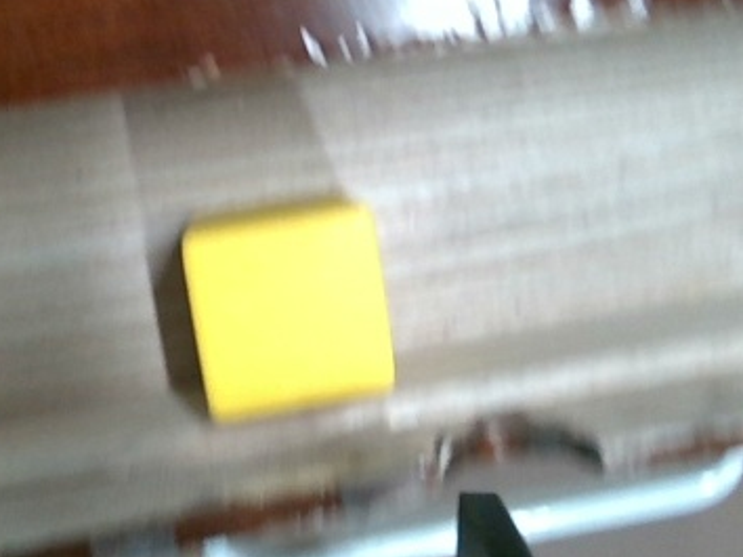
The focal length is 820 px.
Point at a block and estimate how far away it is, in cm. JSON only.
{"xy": [286, 307], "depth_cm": 21.2}
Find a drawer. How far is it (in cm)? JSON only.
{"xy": [592, 236], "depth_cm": 26.6}
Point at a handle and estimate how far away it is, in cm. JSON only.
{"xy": [590, 516], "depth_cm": 24.7}
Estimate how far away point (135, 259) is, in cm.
25.6
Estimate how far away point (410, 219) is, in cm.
26.1
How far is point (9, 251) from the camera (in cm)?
25.3
